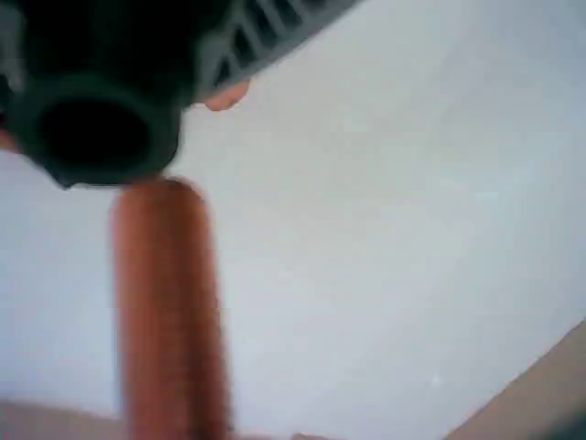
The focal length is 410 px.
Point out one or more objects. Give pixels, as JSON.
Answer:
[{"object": "paper", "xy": [412, 230]}]

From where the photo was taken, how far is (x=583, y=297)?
20.5 cm
